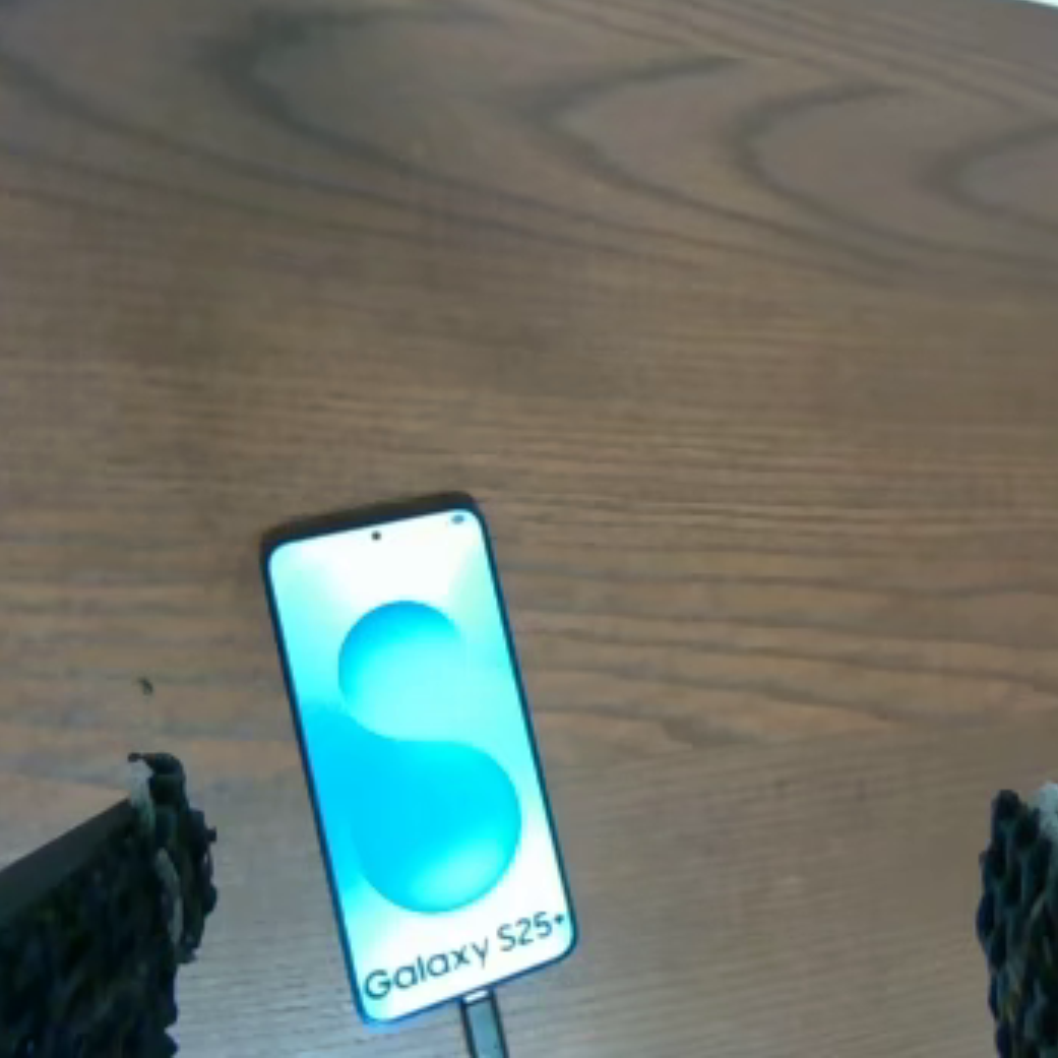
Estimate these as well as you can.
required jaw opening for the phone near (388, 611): 7.3 centimeters.
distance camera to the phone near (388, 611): 32.6 centimeters.
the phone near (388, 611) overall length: 16.1 centimeters.
